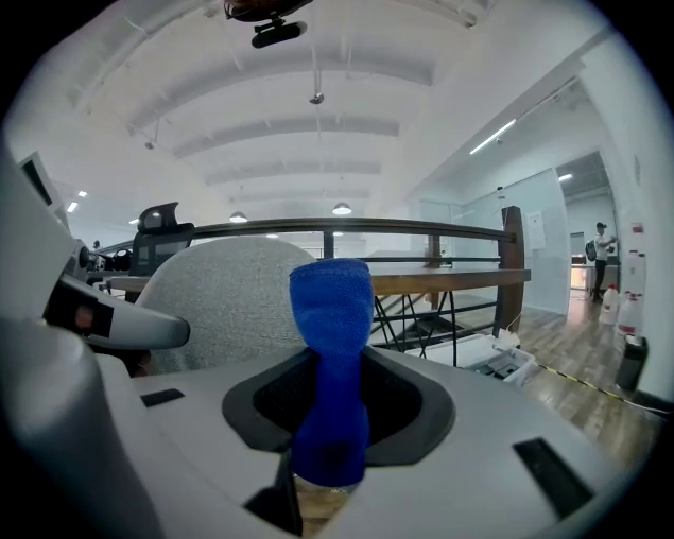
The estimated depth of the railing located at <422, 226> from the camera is 34.4 in.
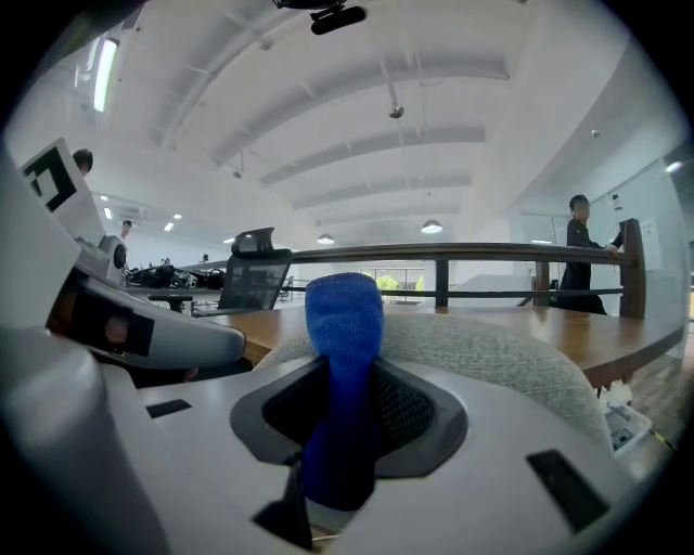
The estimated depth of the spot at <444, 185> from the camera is 143.1 in.
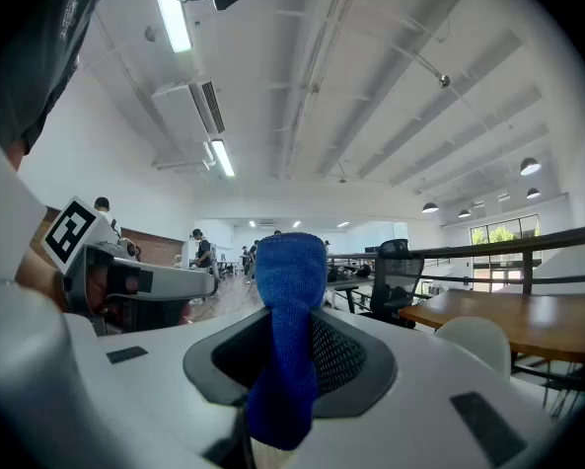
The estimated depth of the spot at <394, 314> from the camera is 41.0 in.
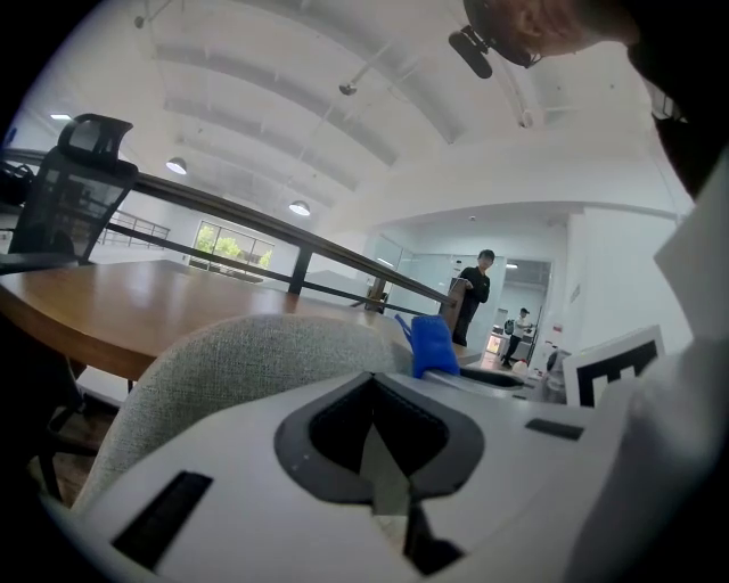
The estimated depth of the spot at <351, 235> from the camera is 167.5 in.
